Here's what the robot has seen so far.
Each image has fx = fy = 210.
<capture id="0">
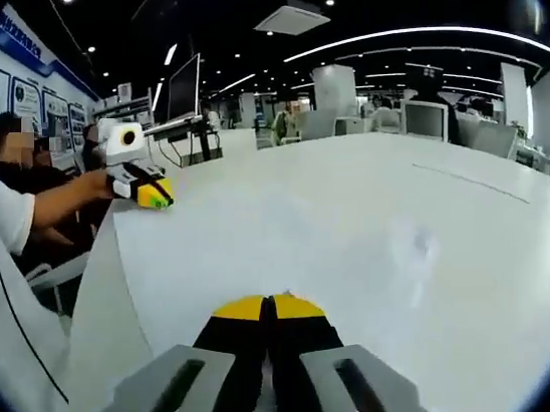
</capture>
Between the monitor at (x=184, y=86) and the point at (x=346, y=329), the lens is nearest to the point at (x=346, y=329).
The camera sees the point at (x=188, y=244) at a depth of 19.0 centimetres.
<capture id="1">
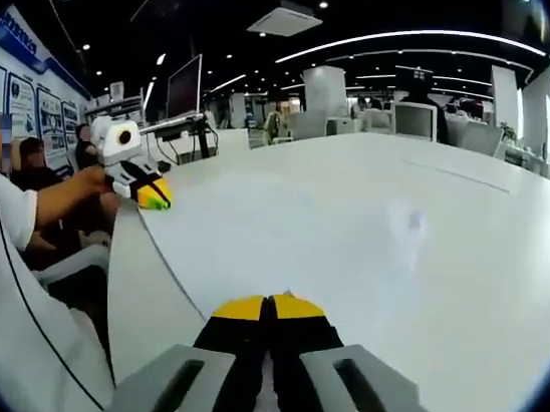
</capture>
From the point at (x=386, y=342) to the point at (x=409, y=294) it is 4.2 centimetres.
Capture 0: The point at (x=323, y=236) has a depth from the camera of 18.4 centimetres.
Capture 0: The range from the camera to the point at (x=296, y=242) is 18.0 centimetres.
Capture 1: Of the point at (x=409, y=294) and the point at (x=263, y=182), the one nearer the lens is the point at (x=409, y=294).
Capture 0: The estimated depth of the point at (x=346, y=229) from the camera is 18.9 centimetres.
